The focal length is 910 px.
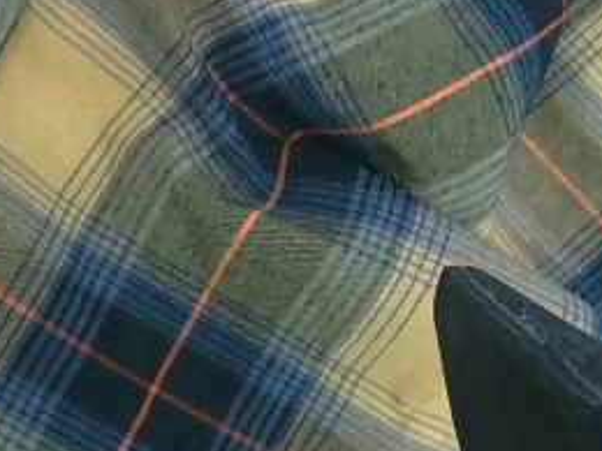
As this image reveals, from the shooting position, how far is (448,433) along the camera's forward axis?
0.847 ft

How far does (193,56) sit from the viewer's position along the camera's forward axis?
23.8cm

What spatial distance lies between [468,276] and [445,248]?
4.36 inches

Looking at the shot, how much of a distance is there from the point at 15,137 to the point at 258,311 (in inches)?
3.10

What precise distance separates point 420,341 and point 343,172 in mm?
50

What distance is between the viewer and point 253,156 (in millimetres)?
244

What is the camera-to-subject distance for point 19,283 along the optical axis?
0.763 ft

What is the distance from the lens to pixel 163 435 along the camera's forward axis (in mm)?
243

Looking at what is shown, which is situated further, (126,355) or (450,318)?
(126,355)

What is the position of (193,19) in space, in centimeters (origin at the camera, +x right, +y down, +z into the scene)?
(-2.9, -5.4, 23.6)

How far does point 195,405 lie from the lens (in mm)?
244

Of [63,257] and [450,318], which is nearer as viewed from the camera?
[450,318]

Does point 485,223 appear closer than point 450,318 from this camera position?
No

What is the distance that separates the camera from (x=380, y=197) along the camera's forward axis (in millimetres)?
244

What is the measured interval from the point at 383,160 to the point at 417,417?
2.85 inches

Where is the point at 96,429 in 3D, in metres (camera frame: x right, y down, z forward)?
(-0.054, 0.054, 0.238)

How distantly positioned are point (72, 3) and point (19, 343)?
0.292 ft

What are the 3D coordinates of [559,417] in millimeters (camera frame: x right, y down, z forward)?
(27, 20, 100)

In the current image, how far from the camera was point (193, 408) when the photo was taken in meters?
0.244

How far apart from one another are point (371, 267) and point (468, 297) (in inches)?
4.20

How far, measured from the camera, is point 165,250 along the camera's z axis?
241 mm
